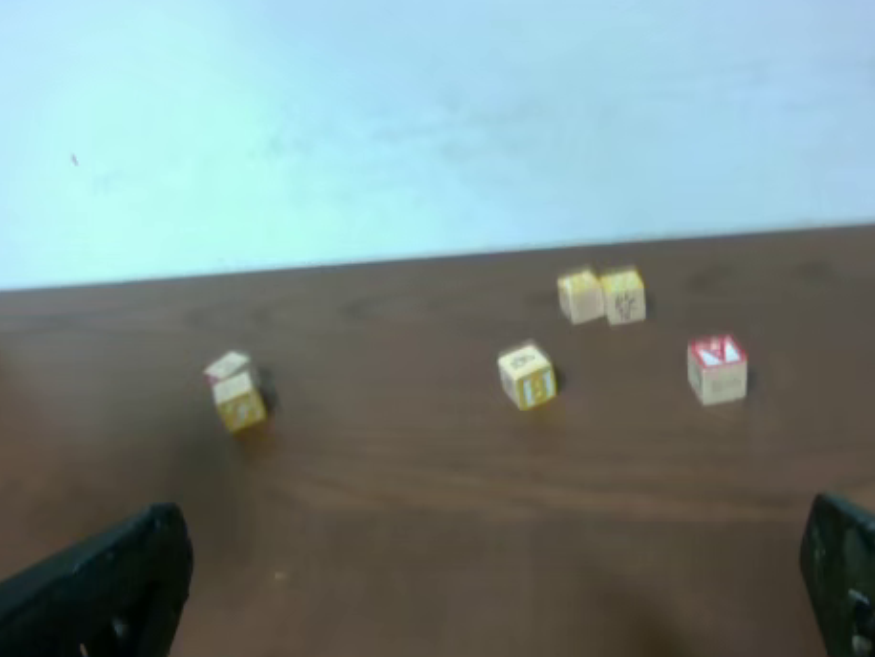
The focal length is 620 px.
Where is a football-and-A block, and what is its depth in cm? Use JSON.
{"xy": [623, 287], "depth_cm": 49.0}
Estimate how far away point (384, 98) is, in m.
0.596
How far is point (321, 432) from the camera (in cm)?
46.7
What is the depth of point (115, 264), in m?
0.806
